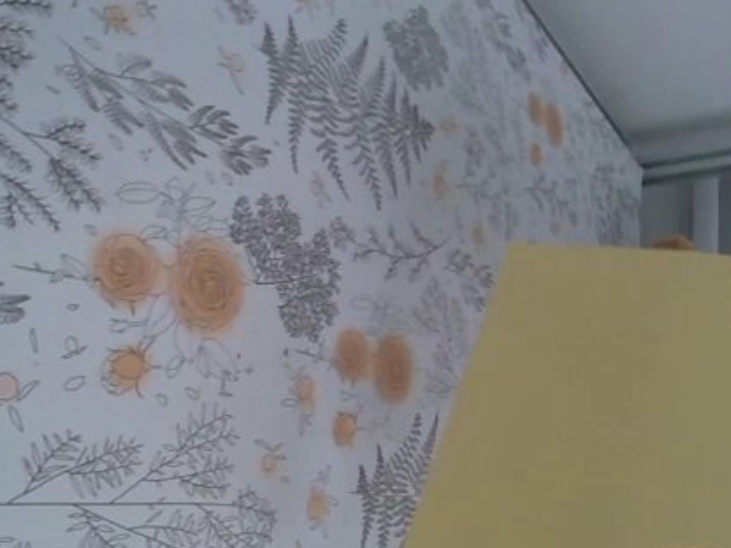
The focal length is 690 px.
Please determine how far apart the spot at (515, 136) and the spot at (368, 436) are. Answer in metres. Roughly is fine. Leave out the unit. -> 0.30
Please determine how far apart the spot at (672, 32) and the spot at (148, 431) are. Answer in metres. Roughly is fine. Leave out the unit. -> 0.64
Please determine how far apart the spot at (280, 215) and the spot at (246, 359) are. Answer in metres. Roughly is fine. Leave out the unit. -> 0.07
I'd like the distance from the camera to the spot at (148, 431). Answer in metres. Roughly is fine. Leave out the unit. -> 0.26
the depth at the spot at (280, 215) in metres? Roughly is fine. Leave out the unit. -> 0.34
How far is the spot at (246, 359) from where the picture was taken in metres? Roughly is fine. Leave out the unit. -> 0.31
